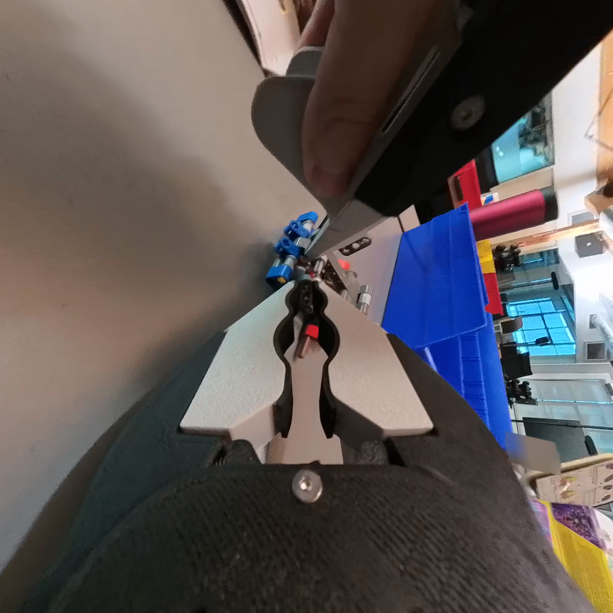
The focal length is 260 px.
Along the camera's viewing axis, the spot at column 329, row 270 is 162 mm out.
The range from the camera to the spot at column 309, row 445 is 167 mm.
The spot at column 246, row 523 has a depth from the camera of 45 mm.
Taking the spot at column 435, row 18 as the reference, the spot at column 418, row 298 is farther away by 249 mm.
Of the spot at column 132, row 47 and the spot at column 522, row 383, nearest the camera position is the spot at column 132, row 47.
Taking depth into account, the spot at column 309, row 445 and the spot at column 132, row 47 are 227 mm apart.
